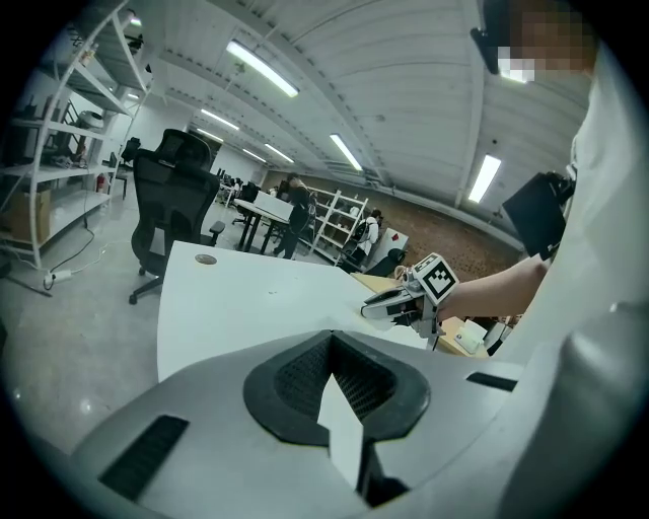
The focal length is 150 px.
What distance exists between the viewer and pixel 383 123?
198.5 cm

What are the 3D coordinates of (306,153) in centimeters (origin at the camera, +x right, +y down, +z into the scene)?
(-67.6, -331.4, 431.9)

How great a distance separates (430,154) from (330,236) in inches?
125.91

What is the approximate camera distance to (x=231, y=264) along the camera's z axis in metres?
0.39

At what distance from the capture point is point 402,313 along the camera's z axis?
26.9 centimetres

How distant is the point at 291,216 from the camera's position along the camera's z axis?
7.709 ft

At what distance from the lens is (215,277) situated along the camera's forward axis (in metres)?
0.30

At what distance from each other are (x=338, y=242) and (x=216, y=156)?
558.6 cm

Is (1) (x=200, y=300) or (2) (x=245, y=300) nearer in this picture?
(1) (x=200, y=300)

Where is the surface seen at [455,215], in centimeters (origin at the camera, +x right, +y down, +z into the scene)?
(296.5, -97.7, 289.1)

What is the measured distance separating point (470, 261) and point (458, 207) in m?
1.31

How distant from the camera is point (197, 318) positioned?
189 millimetres

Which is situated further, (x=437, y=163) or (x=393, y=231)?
(x=393, y=231)

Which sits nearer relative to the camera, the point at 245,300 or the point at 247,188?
the point at 245,300

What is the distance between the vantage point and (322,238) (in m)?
4.57

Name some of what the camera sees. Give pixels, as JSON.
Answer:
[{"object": "black office chair", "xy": [173, 203]}]

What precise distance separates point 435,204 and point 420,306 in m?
3.98

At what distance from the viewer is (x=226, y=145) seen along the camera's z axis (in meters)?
4.37
